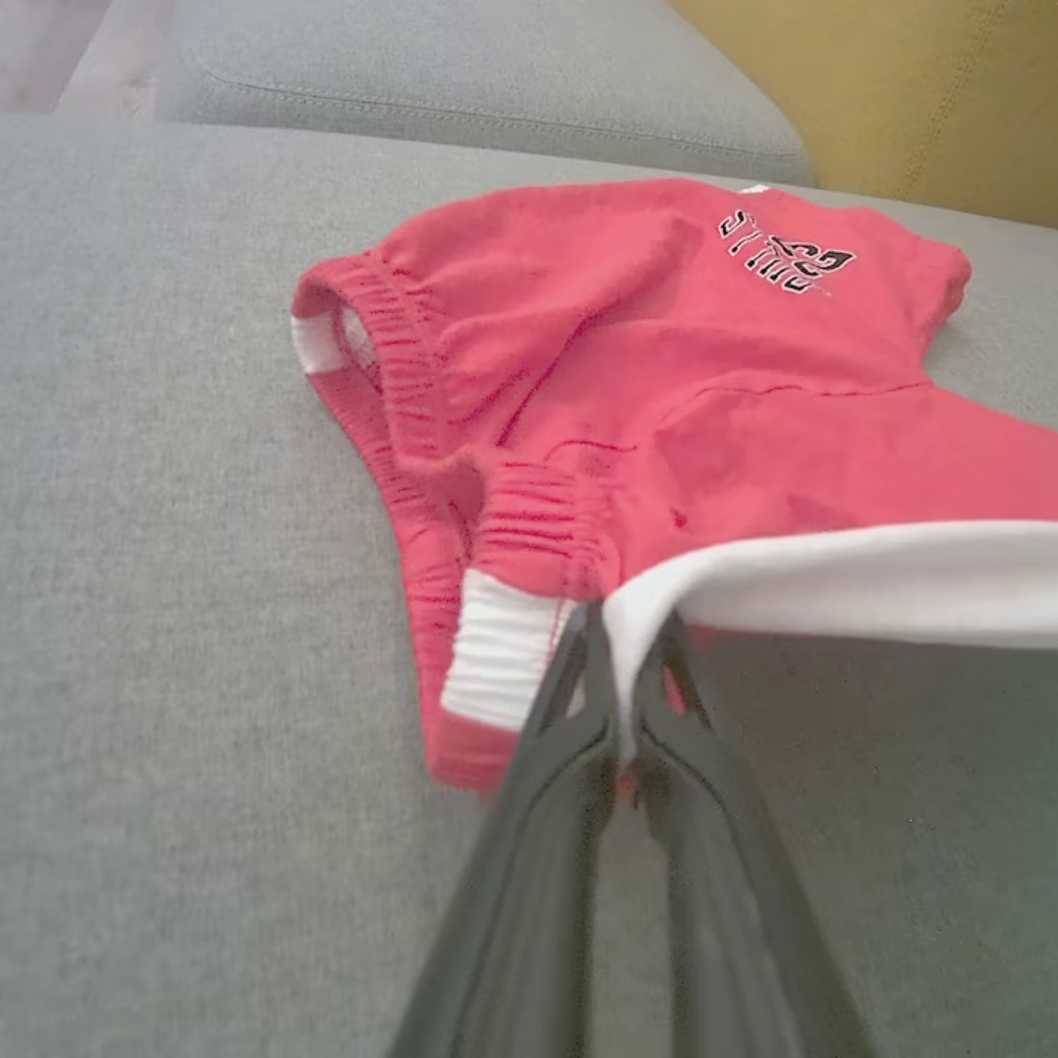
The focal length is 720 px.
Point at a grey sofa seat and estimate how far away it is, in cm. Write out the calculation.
Location: (579, 78)
Edge pixels: (174, 36), (763, 95)
Apparent size = √((763 - 174)² + (95 - 36)²) = 592 px
Real size ≈ 51.5 cm
Distance = focal length · real size / apparent size = 720 · 51.5 / 592 = 62.6 cm
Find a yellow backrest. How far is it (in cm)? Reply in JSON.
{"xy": [997, 108], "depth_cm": 60.0}
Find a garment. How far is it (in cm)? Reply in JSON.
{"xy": [612, 357], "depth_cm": 24.6}
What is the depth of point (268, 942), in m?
0.14
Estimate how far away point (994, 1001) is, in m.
0.18
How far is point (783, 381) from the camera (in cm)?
26.4
